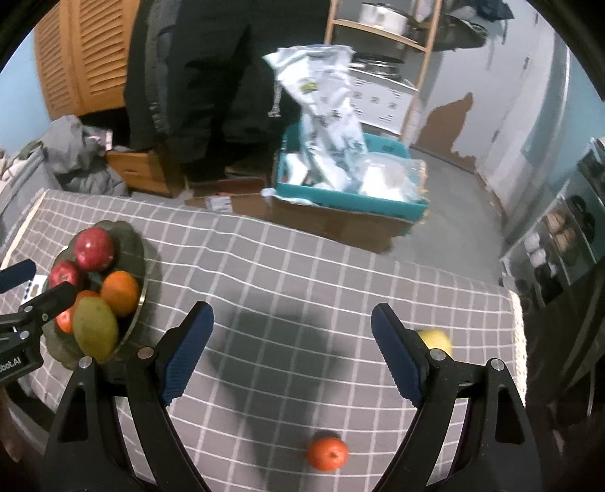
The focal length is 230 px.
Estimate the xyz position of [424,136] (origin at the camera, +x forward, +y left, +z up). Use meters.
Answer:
(1.313, -0.922, 0.758)

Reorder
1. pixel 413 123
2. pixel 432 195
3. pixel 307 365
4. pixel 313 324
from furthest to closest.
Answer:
pixel 432 195, pixel 413 123, pixel 313 324, pixel 307 365

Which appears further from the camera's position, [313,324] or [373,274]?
[373,274]

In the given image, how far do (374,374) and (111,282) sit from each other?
0.364 meters

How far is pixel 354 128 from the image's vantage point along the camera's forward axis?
1.791 ft

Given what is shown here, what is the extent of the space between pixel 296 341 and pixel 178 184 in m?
0.837

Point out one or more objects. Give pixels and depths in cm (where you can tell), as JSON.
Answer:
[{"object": "small orange fruit", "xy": [327, 455]}, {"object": "yellow fruit", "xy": [439, 338], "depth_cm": 23.2}]

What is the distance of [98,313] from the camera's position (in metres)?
0.183

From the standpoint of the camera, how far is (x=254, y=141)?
1.899 feet

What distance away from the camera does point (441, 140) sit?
128.8cm

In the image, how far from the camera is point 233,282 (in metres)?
0.298

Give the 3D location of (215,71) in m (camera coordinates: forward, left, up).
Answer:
(0.385, 0.168, 0.376)

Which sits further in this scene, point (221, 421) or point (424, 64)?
point (424, 64)

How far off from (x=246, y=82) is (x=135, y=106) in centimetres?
32.2

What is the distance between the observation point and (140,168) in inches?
29.30

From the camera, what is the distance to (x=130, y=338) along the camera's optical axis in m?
0.229

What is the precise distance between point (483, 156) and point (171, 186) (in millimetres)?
2038

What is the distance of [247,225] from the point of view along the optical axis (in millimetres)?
344
